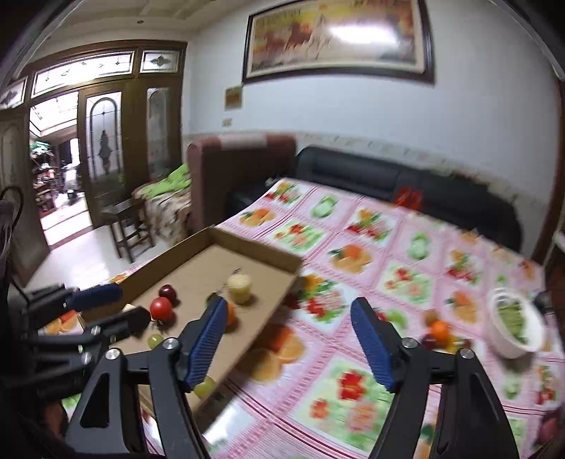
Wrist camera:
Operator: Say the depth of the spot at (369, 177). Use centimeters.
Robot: 137.2 centimeters
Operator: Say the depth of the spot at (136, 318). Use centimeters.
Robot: 11.6 centimeters
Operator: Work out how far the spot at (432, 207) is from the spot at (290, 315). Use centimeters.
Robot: 128.7 centimeters
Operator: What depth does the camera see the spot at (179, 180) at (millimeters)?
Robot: 2090 millimeters
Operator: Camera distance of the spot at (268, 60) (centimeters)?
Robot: 162.4 centimeters
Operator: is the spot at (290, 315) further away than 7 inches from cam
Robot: yes
